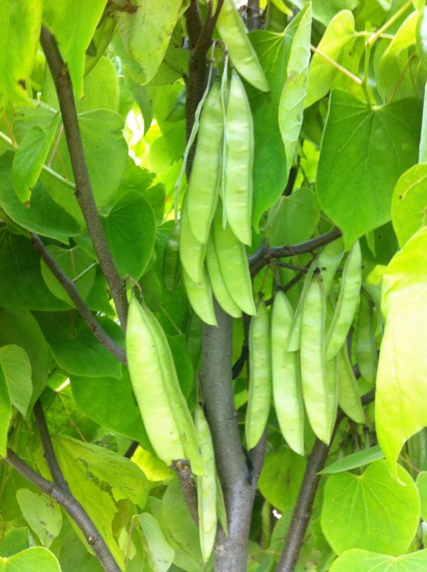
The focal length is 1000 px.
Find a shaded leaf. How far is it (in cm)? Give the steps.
Pixel: (364, 160)
Opposite edges: (346, 246), (379, 107)
Span in pixels = √((379 - 346)² + (246 - 107)²) = 143 px
Real span ≈ 7.9 cm
Distance from the camera = focal length · real span / span in pixels = 1000 · 7.9 / 143 = 55.2 cm
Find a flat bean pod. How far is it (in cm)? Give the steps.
Pixel: (159, 390)
Opposite edges: (132, 297), (193, 472)
Span in pixels = √((193 - 132)² + (472 - 297)²) = 185 px
Real span ≈ 9.0 cm
Distance from the camera = focal length · real span / span in pixels = 1000 · 9.0 / 185 = 48.6 cm
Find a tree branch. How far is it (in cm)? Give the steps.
Pixel: (82, 172)
Opposite edges: (43, 25), (123, 328)
Span in pixels = √((123 - 43)² + (328 - 25)²) = 313 px
Real span ≈ 14.8 cm
Distance from the camera = focal length · real span / span in pixels = 1000 · 14.8 / 313 = 47.3 cm
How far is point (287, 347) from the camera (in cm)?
53.6
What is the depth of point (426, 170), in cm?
43.3
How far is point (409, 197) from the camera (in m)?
0.442
